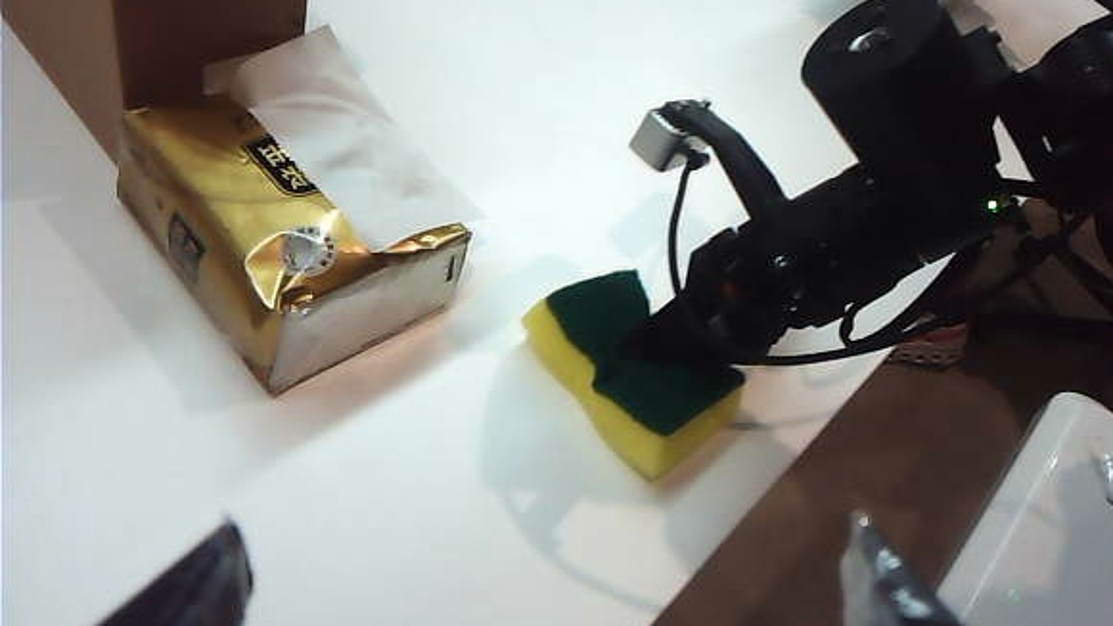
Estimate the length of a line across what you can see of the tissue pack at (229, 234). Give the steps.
True size ≈ 14.8 cm
Edge pixels: (120, 175), (401, 327)
Size in the image = √((401 − 120)² + (327 − 175)²) = 319 px
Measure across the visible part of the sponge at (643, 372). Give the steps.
True size ≈ 10.1 cm
Edge pixels: (570, 285), (702, 442)
Size in the image = √((702 − 570)² + (442 − 285)²) = 205 px
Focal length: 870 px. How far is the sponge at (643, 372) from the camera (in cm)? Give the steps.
Distance = focal length × true size / size in the image = 870 × 10.1 / 205 = 42.9 cm
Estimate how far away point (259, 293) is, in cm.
35.6
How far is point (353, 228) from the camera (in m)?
0.38
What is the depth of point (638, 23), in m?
0.72
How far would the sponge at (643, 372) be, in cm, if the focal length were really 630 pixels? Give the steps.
Distance = focal length × true size / size in the image = 630 × 10.1 / 205 = 31.0 cm
